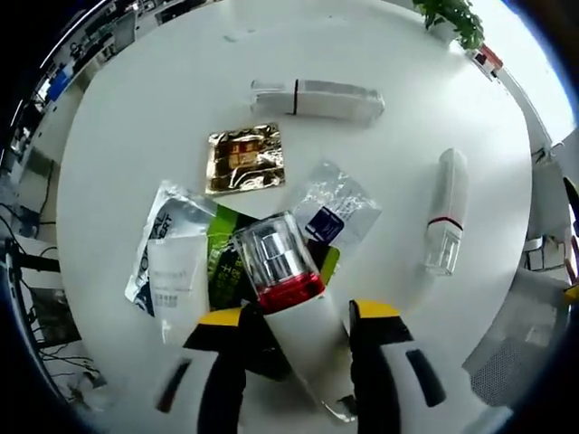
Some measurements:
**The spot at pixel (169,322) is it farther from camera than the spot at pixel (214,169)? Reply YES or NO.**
NO.

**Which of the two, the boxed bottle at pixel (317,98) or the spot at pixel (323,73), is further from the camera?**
spot at pixel (323,73)

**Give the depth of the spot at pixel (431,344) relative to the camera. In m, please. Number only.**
0.118

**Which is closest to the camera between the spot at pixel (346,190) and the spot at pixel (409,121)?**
spot at pixel (346,190)

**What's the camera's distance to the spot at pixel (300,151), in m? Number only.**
0.154

